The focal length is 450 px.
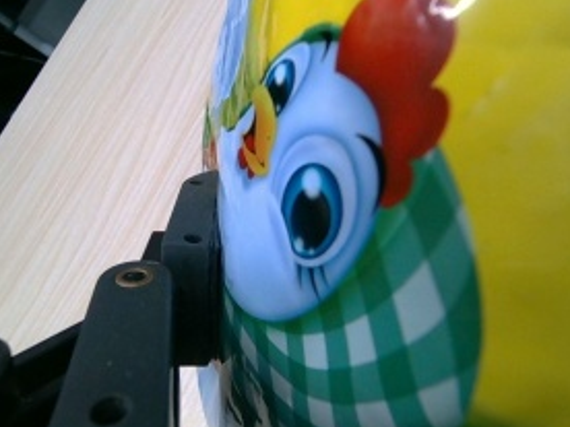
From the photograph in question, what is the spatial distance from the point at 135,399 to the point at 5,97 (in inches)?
77.09

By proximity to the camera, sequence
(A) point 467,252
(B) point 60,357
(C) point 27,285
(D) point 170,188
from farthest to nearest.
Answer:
(C) point 27,285
(D) point 170,188
(B) point 60,357
(A) point 467,252

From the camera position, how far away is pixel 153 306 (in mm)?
72

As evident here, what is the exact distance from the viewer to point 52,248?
0.300m

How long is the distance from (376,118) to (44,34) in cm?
166.8

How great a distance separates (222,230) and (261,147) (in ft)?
0.072

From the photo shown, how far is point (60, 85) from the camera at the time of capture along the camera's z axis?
398 millimetres

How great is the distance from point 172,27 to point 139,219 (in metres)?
0.153

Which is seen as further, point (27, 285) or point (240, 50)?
point (27, 285)

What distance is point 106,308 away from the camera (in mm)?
70

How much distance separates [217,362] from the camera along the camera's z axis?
0.304ft

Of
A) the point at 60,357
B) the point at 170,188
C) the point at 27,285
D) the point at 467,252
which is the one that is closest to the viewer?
the point at 467,252

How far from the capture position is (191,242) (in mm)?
91

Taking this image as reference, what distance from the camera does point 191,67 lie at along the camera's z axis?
289 millimetres

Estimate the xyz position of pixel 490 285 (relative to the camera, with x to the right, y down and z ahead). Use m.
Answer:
(0.023, 0.008, 0.051)

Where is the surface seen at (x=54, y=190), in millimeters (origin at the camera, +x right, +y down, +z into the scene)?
(-175, -17, 329)

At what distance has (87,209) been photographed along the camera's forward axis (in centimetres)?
29.4

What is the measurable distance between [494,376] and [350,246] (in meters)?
0.023

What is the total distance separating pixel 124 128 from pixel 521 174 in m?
0.297

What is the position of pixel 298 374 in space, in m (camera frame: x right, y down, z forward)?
(0.002, 0.025, 0.071)

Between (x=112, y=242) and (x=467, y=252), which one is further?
(x=112, y=242)

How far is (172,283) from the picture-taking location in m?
0.079

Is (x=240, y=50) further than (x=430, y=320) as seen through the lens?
Yes
